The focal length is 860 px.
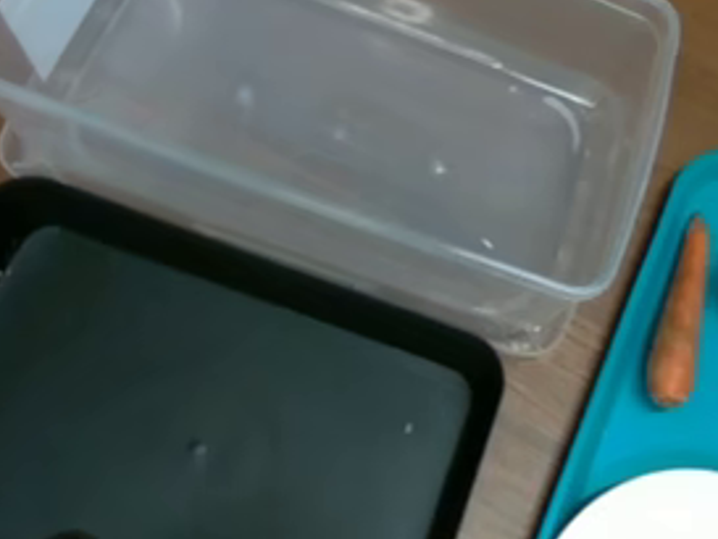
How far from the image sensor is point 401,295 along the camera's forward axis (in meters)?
0.473

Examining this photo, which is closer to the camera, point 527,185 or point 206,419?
point 206,419

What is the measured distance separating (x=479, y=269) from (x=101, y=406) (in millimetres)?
201

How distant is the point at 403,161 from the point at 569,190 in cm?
10.1

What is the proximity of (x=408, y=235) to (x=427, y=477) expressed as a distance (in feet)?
0.432

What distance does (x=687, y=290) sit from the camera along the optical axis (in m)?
0.470

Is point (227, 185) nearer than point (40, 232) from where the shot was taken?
Yes

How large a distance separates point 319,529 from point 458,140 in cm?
23.6

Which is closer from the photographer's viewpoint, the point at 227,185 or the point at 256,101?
the point at 227,185

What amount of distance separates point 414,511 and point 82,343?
0.188m

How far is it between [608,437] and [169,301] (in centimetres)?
24.7

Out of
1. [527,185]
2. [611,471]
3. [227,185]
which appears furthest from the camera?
[527,185]

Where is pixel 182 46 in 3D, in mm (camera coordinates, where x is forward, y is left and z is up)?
(527, 99, 130)

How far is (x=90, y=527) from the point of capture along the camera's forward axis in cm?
43.2

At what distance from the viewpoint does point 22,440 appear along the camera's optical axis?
44.5cm

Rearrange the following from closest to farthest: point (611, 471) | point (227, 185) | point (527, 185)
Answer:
point (227, 185) < point (611, 471) < point (527, 185)

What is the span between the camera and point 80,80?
514mm

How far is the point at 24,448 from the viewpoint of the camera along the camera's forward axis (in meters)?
0.444

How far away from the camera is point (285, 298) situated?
471 millimetres

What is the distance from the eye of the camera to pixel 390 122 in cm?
51.7

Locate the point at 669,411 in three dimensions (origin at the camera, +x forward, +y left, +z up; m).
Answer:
(0.464, -0.176, -0.081)

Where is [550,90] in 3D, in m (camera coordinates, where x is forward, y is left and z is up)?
(0.527, -0.121, 0.112)

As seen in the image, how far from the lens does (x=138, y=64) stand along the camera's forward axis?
521 millimetres
